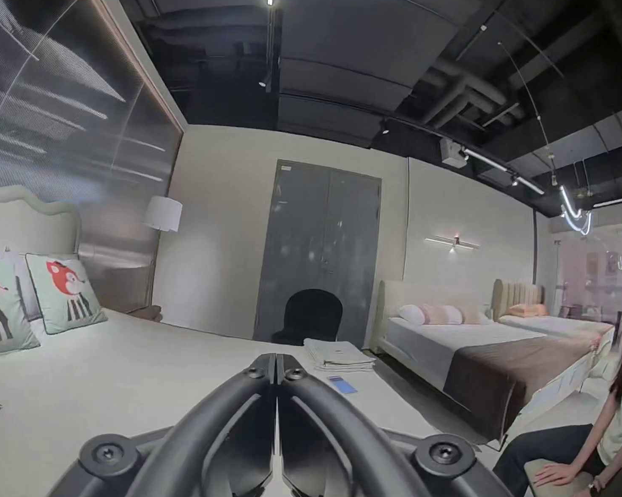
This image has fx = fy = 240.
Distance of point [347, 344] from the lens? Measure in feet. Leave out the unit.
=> 4.3
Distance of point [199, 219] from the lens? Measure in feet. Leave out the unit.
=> 9.0
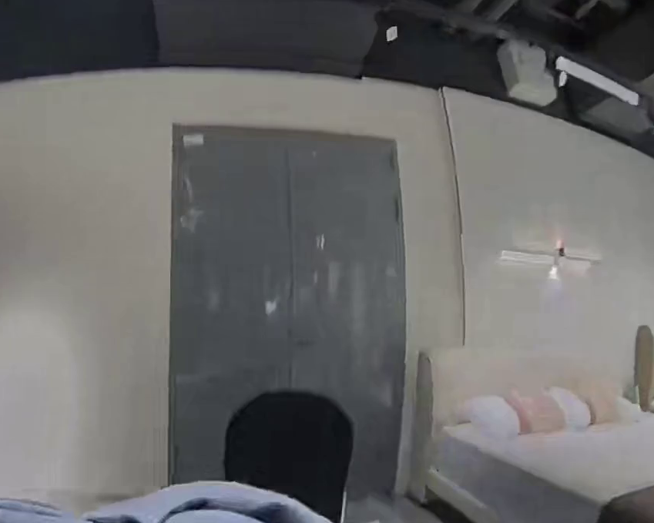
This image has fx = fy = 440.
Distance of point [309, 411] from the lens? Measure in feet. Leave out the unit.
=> 5.3
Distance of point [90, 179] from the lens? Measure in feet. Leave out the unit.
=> 7.7
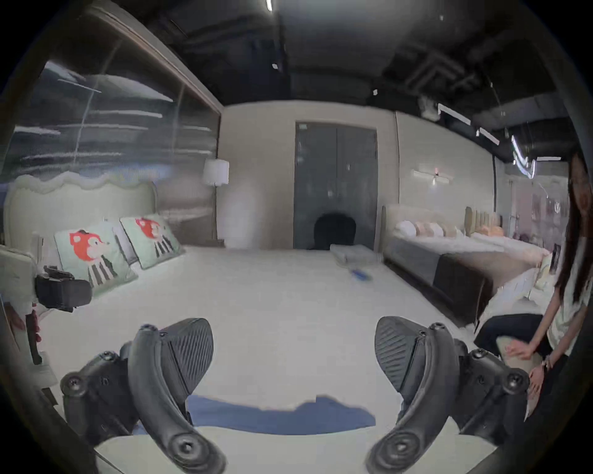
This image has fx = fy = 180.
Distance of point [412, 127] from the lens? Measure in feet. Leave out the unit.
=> 8.1
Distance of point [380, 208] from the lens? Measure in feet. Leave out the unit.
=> 9.3
